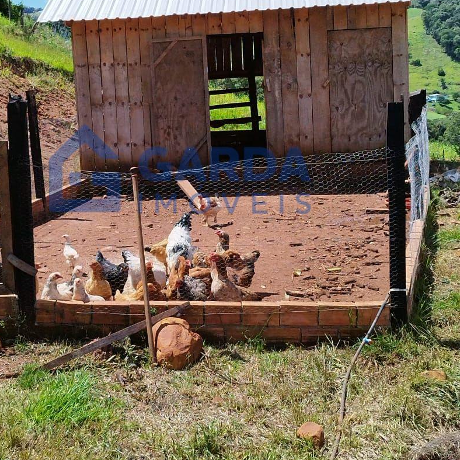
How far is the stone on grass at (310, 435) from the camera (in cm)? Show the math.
Opposite edges: (298, 428), (324, 442)
Physical size ≈ 16.2 cm
Apparent size = √((324 - 298)² + (442 - 428)²) = 30 px
Focal length ≈ 660 px
Depth = focal length · physical size / apparent size = 660 · 16.2 / 30 = 356.4 cm
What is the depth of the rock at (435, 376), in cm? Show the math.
Opposite edges: (421, 374), (446, 377)
Physical size ≈ 15.8 cm
Apparent size = √((446 - 421)² + (377 - 374)²) = 25 px
Depth = focal length · physical size / apparent size = 660 · 15.8 / 25 = 417.1 cm
